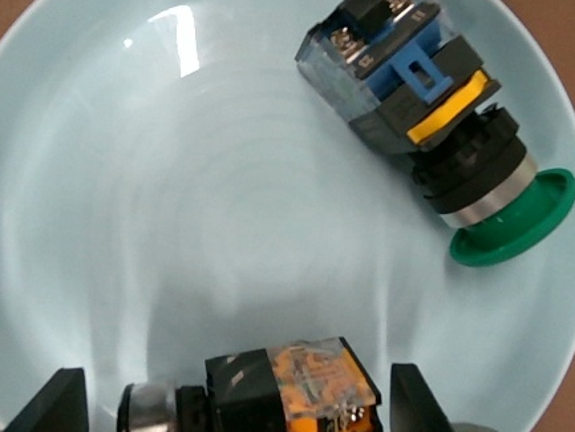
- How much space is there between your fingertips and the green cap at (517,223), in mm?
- About 95 millimeters from the green cap at (517,223).
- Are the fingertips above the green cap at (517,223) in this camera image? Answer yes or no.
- No.
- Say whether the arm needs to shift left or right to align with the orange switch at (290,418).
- Right.
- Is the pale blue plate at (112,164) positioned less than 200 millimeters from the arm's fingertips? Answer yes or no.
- Yes.
